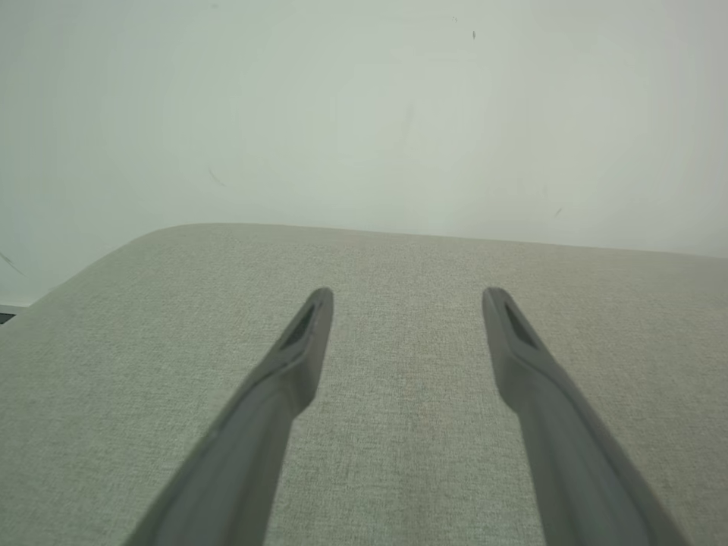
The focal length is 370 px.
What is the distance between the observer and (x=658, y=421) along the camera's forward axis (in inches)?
8.23

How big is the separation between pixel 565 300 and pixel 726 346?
13.4cm

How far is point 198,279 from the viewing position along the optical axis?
36.3 centimetres

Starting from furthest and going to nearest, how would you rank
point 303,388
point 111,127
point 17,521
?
1. point 111,127
2. point 17,521
3. point 303,388

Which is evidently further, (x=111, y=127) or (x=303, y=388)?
(x=111, y=127)

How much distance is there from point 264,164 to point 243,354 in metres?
0.428

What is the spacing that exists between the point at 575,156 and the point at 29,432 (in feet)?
2.294

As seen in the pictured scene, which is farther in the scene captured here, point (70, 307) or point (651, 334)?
point (70, 307)

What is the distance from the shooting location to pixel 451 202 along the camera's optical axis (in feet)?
2.019

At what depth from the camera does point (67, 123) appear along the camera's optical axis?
2.029ft

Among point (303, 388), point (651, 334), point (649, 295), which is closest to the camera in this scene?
point (303, 388)

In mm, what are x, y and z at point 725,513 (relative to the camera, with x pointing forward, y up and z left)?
(163, -131, -196)

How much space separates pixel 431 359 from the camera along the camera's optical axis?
25.7 cm

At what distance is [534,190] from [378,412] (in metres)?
0.514

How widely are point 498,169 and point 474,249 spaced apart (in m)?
0.235

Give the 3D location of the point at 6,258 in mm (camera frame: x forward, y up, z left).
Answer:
(745, 27, 689)

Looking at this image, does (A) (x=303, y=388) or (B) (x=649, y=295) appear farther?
(B) (x=649, y=295)

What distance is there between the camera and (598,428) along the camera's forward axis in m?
0.058

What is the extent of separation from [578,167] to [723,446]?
487 millimetres

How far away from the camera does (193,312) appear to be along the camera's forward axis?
315mm

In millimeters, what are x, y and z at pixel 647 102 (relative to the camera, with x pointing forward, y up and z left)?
(515, 264, -435)

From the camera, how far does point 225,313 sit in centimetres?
31.2

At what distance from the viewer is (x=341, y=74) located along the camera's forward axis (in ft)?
1.807
